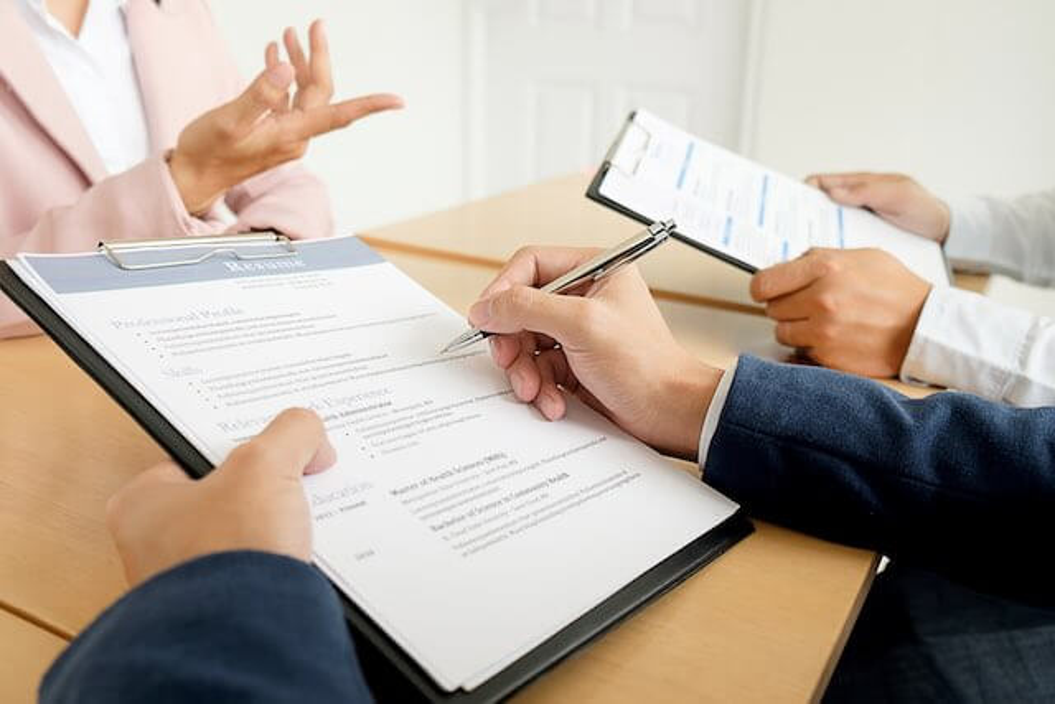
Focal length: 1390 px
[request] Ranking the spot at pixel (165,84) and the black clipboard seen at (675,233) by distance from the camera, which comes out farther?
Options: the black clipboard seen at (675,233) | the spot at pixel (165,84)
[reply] the spot at pixel (165,84)
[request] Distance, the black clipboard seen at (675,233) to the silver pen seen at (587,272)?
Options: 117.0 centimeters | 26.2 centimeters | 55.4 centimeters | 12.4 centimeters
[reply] 12.4 centimeters
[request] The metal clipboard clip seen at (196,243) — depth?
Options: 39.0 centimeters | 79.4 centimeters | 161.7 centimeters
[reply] 79.4 centimeters
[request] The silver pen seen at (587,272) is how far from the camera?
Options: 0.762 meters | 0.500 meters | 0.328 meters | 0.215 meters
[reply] 0.762 meters
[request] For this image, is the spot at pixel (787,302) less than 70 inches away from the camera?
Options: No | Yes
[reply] Yes
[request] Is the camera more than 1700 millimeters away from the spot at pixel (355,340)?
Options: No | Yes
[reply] No
